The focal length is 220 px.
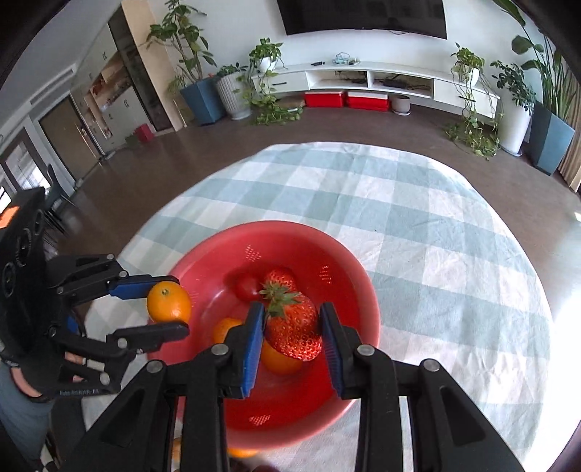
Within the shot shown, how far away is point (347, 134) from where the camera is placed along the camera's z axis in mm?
1318

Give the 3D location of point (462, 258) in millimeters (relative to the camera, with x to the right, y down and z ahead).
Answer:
(197, 7, 202)

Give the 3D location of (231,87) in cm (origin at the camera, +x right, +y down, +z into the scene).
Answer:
(-54.8, -151.9, 158.2)

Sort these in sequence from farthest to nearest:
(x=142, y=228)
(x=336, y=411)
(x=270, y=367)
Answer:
(x=142, y=228) > (x=270, y=367) > (x=336, y=411)

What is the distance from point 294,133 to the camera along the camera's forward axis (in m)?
1.459

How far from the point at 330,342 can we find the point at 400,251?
0.175 metres

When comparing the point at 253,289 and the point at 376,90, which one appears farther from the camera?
the point at 376,90

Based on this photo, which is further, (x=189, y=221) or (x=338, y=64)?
(x=338, y=64)

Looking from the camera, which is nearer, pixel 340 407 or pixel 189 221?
pixel 340 407

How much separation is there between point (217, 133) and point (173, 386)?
2240 mm

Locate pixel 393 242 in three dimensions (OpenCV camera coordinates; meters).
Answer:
(0.116, -0.011, 0.236)

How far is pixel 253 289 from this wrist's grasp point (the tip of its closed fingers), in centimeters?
9.2

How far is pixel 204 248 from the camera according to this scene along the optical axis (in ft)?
0.696

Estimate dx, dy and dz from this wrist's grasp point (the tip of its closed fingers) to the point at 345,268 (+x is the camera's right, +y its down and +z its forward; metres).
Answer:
(0.042, -0.024, 0.043)

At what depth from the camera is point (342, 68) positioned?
1.218 m

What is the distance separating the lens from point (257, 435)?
0.106 meters

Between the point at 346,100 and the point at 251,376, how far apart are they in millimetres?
2052

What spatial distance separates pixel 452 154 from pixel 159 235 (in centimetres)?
153.9

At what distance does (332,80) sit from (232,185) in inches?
74.03

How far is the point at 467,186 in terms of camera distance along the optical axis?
0.266m

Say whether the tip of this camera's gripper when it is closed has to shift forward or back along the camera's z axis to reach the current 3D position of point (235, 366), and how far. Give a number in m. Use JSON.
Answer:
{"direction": "back", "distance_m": 0.057}

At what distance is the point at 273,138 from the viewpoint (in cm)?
148.3

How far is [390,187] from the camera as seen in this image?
287mm

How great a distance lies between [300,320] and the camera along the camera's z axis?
109 mm

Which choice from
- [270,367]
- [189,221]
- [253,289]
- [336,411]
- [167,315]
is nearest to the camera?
[336,411]

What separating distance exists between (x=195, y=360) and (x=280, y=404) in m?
0.118

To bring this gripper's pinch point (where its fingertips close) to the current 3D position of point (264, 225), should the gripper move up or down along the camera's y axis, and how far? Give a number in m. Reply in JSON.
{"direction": "up", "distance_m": 0.063}
